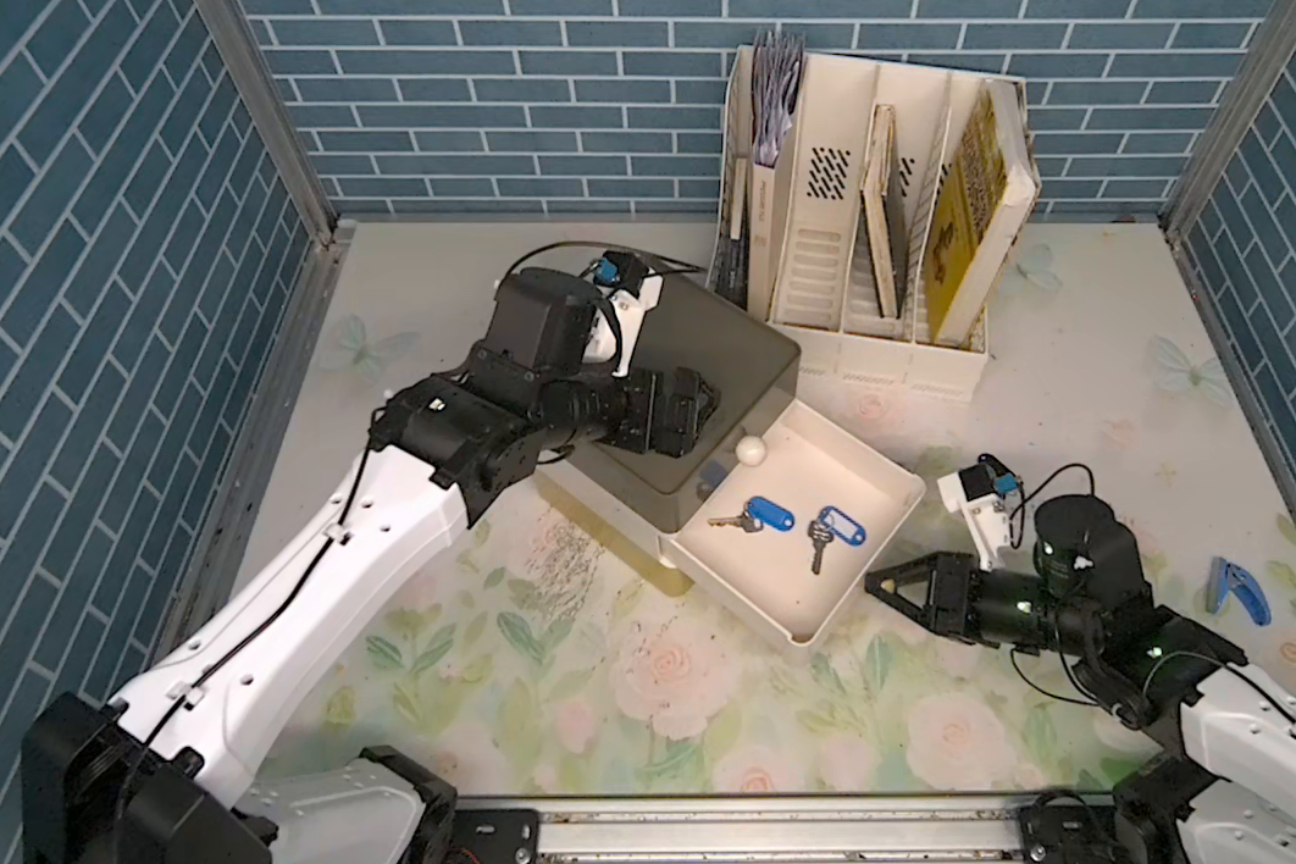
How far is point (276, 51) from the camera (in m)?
1.06
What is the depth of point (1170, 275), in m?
1.20
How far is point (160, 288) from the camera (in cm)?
91.2
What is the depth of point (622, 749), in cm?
81.4
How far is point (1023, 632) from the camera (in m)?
0.70
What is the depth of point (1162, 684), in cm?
59.7
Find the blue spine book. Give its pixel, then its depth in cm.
(773, 116), 90.1 cm
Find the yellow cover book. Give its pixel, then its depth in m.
(982, 153), 0.974 m
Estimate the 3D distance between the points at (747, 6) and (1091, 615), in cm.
71.6
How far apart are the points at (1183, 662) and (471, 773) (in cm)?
59.4
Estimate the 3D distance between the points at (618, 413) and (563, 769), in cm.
36.4
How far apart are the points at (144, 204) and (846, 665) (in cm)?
82.1
